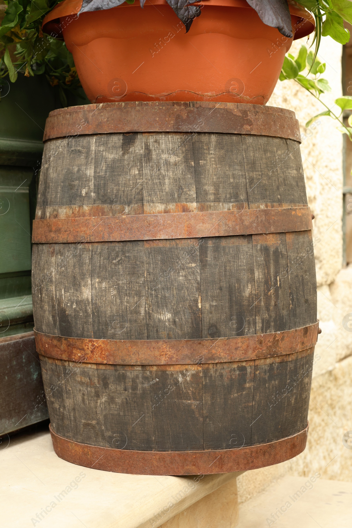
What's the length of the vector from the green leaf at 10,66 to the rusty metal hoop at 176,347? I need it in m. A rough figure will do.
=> 0.49 m.
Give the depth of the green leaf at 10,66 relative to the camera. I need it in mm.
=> 1196 mm.
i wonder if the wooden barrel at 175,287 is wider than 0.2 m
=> Yep.
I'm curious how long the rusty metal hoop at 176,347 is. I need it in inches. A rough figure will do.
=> 15 in.
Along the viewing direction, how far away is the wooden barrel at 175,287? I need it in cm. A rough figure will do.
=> 109 cm.
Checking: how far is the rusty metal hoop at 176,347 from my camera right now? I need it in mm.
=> 1094 mm.
